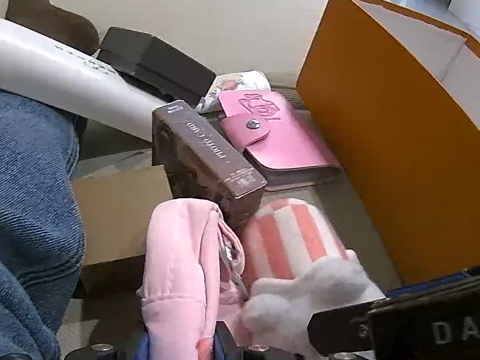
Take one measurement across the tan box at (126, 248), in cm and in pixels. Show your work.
True span ≈ 7.1 cm
Opposite edges: (119, 172), (131, 291)
Span in pixels = sqrt((131 - 119)^2 + (291 - 172)^2) = 120 px
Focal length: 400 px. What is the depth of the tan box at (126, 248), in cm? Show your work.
Distance = focal length * true span / span in pixels = 400 * 7.1 / 120 = 23.7 cm
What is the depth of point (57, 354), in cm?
16.6
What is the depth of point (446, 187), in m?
0.20
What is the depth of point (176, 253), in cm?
15.6
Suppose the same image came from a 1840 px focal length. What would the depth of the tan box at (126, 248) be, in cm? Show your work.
Distance = focal length * true span / span in pixels = 1840 * 7.1 / 120 = 108.9 cm
